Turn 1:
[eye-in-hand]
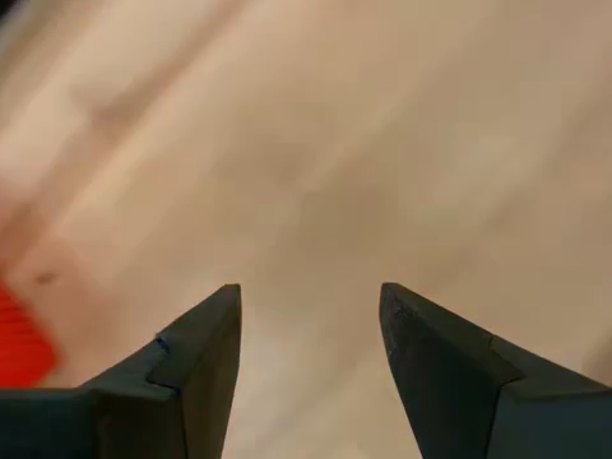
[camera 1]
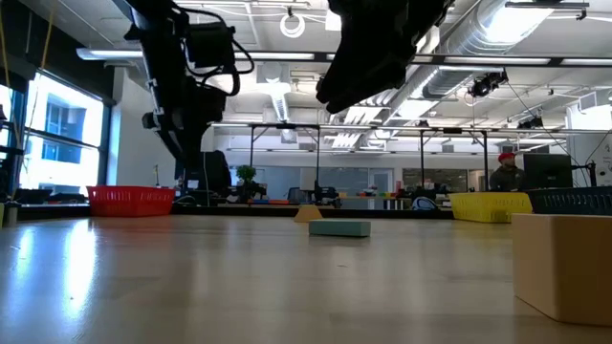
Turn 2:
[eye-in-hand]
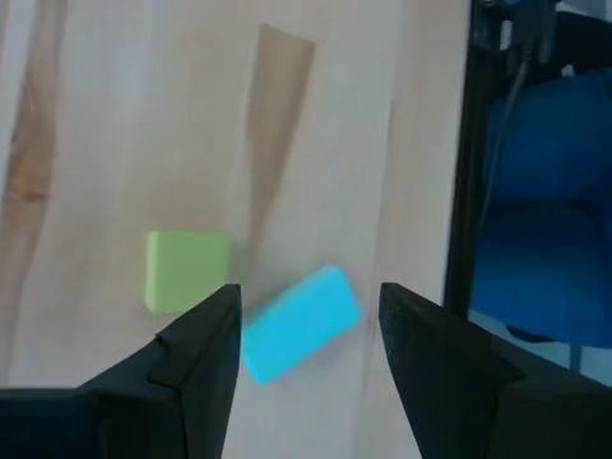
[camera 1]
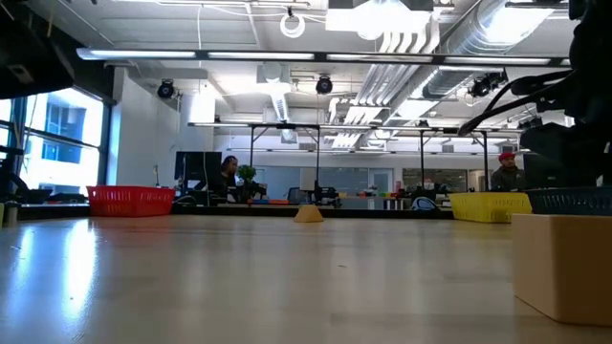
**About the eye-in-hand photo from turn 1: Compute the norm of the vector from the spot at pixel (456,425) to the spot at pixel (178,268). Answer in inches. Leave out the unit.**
6.1

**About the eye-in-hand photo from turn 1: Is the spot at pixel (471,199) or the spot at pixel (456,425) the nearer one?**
spot at pixel (456,425)

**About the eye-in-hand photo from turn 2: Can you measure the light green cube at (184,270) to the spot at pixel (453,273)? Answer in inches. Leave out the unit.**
6.3

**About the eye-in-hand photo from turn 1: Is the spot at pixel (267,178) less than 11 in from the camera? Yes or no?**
yes

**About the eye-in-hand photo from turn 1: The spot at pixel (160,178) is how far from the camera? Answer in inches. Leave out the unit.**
7.8

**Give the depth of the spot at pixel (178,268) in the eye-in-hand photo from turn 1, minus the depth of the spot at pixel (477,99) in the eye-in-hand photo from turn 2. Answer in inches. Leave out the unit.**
-2.6

